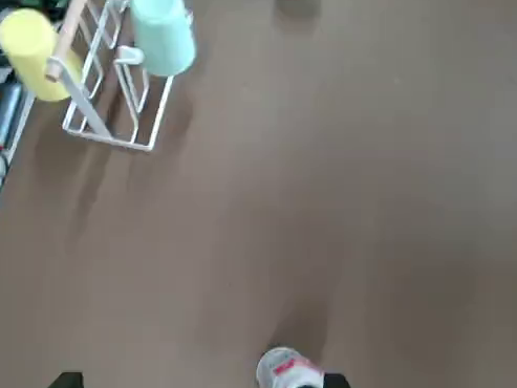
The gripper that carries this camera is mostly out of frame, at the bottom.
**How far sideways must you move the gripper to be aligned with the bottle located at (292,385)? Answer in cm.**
right by 5.9 cm

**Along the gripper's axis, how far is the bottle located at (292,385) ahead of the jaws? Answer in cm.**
17.7 cm

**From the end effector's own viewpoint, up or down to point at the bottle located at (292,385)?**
down

